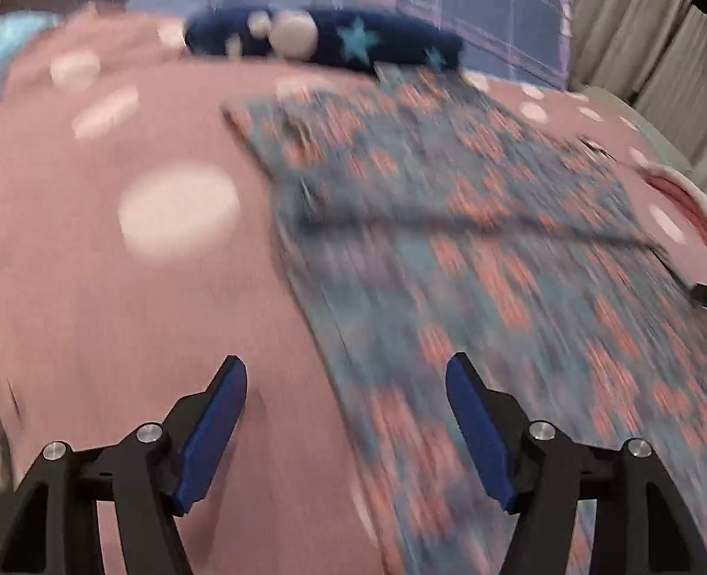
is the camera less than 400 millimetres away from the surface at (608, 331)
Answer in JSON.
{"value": true}
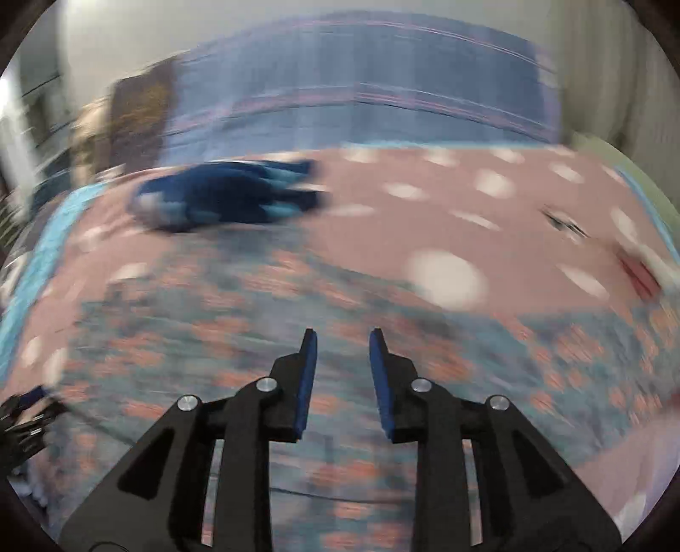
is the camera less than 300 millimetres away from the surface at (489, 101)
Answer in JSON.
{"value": false}
